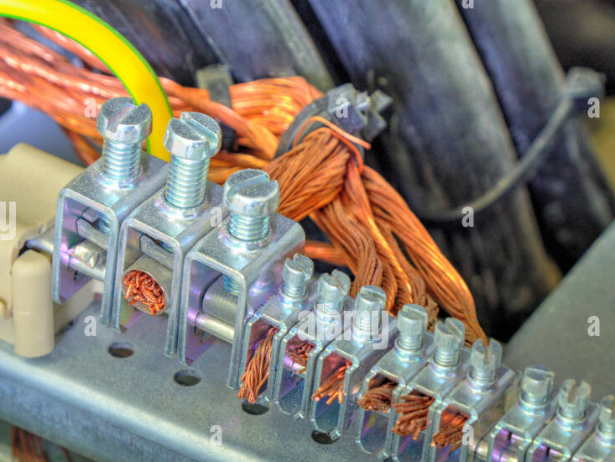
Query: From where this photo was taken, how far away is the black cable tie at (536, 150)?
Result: The depth is 0.520 meters.
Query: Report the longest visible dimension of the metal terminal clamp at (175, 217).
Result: It's about 0.041 meters long.
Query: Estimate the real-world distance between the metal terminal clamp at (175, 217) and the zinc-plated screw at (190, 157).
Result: They're about 0.012 meters apart.
